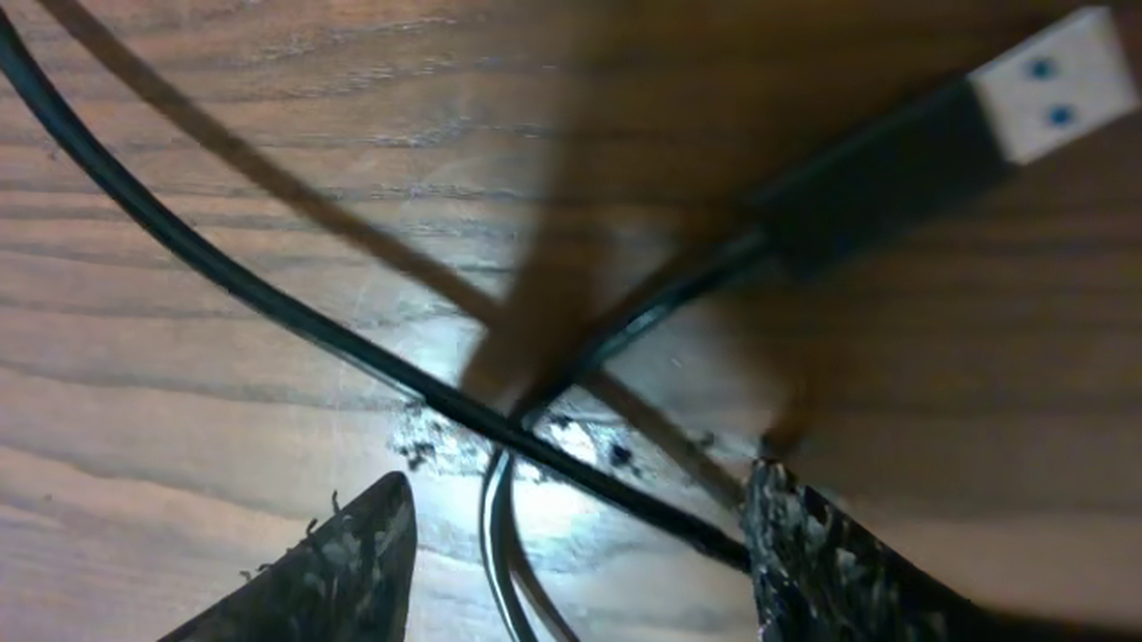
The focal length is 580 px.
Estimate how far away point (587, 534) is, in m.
0.113
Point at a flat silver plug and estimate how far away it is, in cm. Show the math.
Position in the image: (1046, 90)
Endpoints: (1032, 36), (1082, 134)
Span in the image = √((1082 − 1032)² + (134 − 36)²) = 110 px
Actual span ≈ 1.4 cm
Distance = focal length × actual span ÷ span in the image = 580 × 1.4 ÷ 110 = 7.4 cm
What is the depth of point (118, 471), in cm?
13.6
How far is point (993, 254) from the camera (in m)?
0.079
